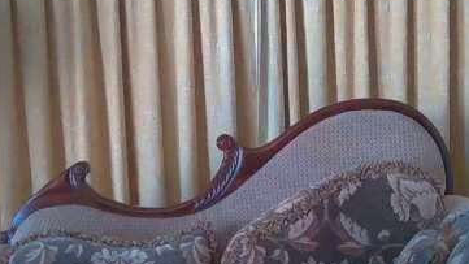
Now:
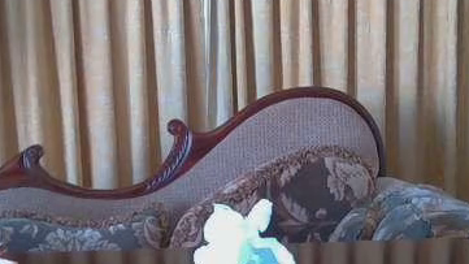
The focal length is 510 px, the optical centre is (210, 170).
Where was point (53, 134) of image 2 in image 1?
[100, 151]
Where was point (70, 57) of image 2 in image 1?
[118, 73]
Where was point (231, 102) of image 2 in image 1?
[283, 116]
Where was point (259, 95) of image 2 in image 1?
[312, 108]
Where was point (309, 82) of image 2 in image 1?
[366, 94]
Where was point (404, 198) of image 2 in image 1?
out of view
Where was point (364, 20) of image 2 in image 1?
[425, 27]
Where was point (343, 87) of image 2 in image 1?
[403, 99]
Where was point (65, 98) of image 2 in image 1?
[112, 113]
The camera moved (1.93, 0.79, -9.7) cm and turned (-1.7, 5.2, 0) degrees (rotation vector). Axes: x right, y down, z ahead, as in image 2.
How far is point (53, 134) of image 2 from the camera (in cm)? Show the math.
In image 1: (100, 151)
Lens distortion: small
With the camera's turn undone = (100, 151) rotated by (1.7, -5.2, 0) degrees = (50, 135)
Parallax in x = 50 − 53 = -3 px, too small to triangulate
Depth ≈ 251.4 cm
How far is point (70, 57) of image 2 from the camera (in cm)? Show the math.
In image 1: (118, 73)
Lens distortion: small
With the camera's turn undone = (118, 73) rotated by (1.7, -5.2, 0) degrees = (69, 55)
Parallax in y = 55 − 57 = -2 px, too small to triangulate
Depth ≈ 244.9 cm
